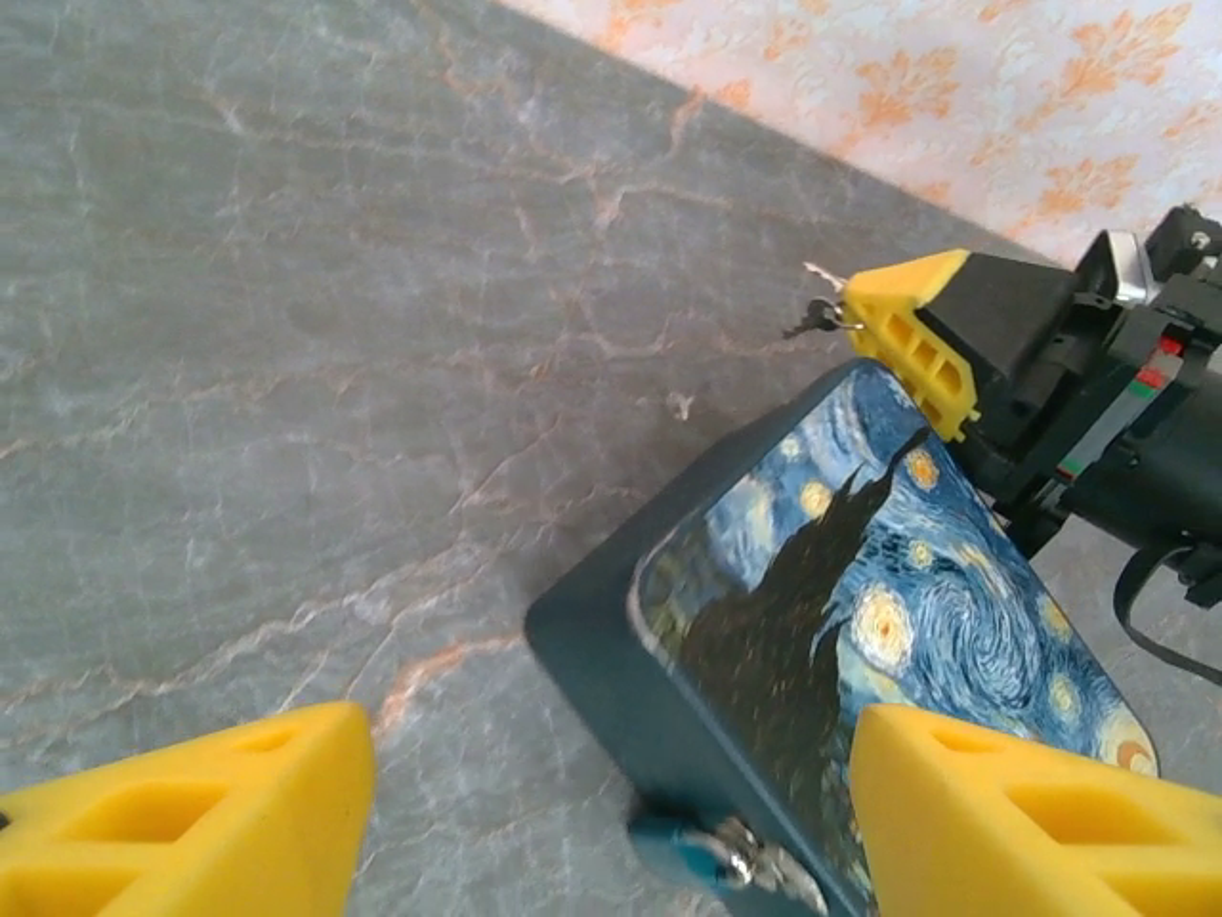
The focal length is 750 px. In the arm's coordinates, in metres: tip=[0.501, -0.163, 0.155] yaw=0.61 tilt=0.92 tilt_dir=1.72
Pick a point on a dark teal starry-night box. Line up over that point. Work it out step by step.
Dark teal starry-night box: at (860, 593)
Spot straight below the gripper: (365, 735)
Gap right in the image: about 0.113 m
Gap up in the image: about 0.036 m
Image right, in the arm's axes = (cos(yaw), sin(yaw)) = (cos(0.61), sin(0.61)) = (0.820, 0.573)
Image up, in the arm's axes = (-sin(yaw), cos(yaw)) = (-0.573, 0.820)
Move = gap right * image right + gap up * image up = 0.113 * (0.820, 0.573) + 0.036 * (-0.573, 0.820) = (0.072, 0.094) m
New position = tip + move = (0.501, -0.163) + (0.072, 0.094) = (0.573, -0.069) m
Distance to move = sqrt(0.072^2 + 0.094^2) = 0.118 m
Lined up already (within 0.02 m)? 0.118 >= 0.02, so no
